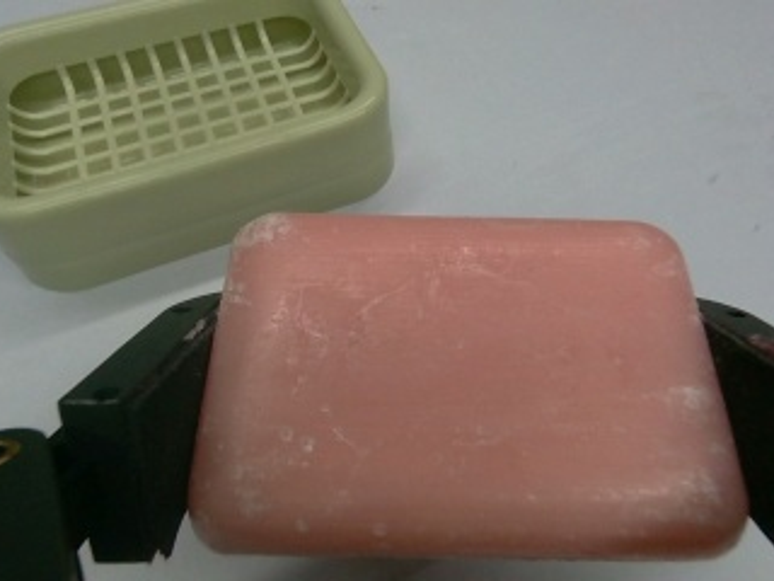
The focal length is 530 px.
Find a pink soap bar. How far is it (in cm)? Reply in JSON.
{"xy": [465, 405], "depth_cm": 7.0}
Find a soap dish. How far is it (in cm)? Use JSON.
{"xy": [160, 119], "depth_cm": 16.9}
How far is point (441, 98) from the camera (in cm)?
20.2
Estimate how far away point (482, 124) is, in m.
0.195
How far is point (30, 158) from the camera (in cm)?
16.2
